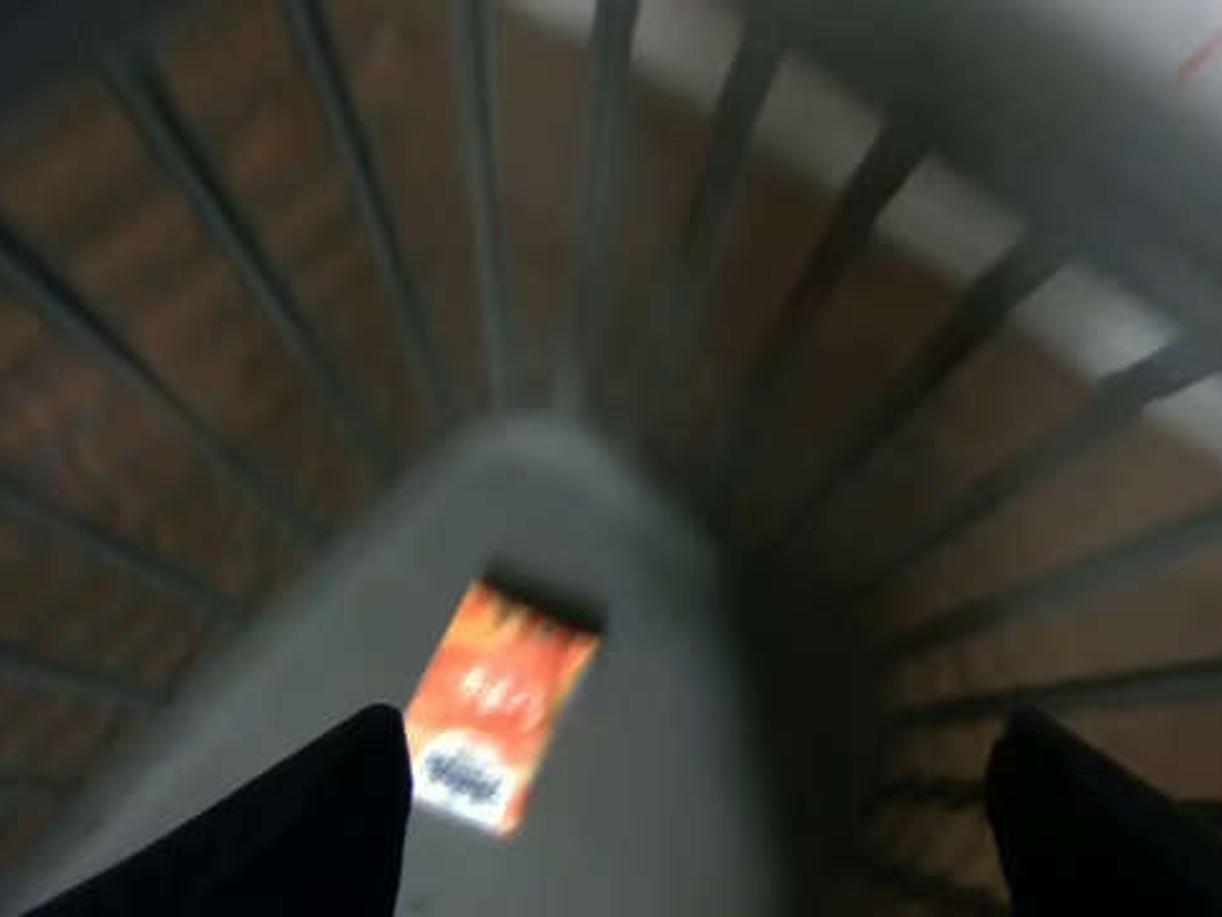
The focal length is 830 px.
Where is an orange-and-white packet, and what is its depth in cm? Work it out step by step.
Position in the image: (512, 658)
Opposite edges: (443, 810), (534, 606)
Size in pixels = √((534 − 443)² + (810 − 606)²) = 223 px
Real size ≈ 8.5 cm
Depth = focal length × real size / size in pixels = 830 × 8.5 / 223 = 31.6 cm
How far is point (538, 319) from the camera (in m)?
0.30
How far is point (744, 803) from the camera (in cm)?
33.4
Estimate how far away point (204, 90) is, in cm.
16.2
